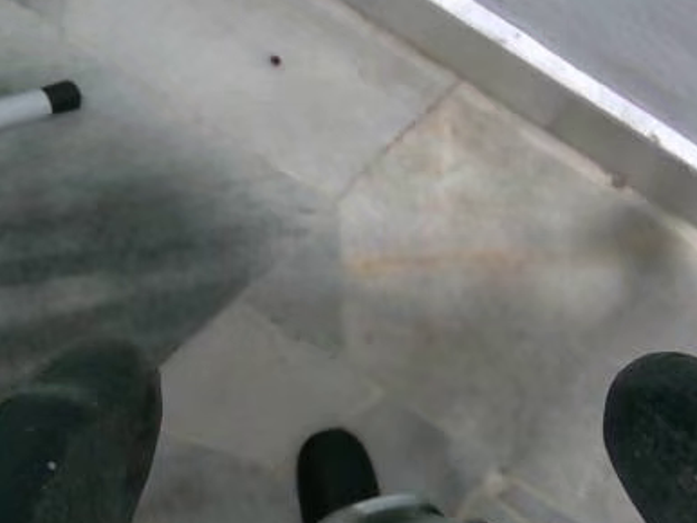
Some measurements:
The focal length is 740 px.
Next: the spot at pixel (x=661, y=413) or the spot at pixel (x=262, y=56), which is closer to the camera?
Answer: The spot at pixel (x=661, y=413) is closer to the camera.
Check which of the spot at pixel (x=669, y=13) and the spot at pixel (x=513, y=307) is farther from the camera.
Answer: The spot at pixel (x=513, y=307) is further.
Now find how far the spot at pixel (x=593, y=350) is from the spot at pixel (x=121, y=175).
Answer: 18.5 inches
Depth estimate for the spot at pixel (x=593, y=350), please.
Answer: Depth: 26.9 inches.
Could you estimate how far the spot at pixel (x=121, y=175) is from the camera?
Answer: Close to 27.4 inches.
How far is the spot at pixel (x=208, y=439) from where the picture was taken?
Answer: The depth is 25.7 inches.
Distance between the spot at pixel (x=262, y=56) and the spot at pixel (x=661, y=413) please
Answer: About 27.0 inches, straight-line.
